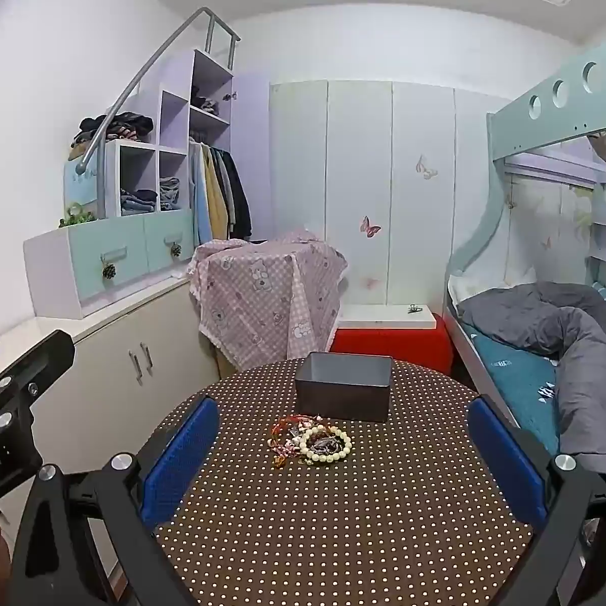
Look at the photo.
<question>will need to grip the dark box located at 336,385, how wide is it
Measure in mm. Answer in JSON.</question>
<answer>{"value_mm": 140}</answer>
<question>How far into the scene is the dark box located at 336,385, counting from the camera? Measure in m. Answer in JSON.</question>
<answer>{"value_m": 0.442}</answer>
